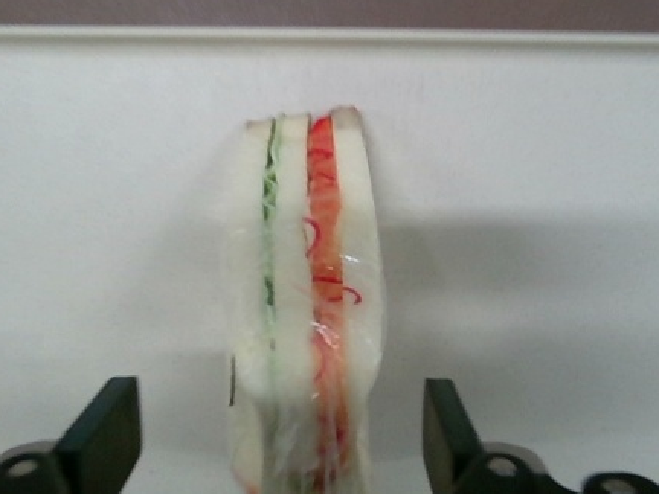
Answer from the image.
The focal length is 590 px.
up-down alignment to the wedge, tool frame ... up 1.9 cm
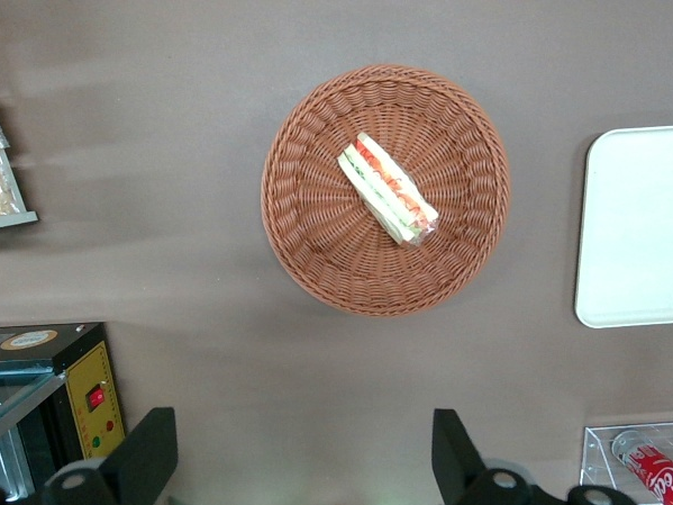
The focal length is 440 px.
up-down alignment to the basket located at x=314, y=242, tool frame ... up 2.7 cm
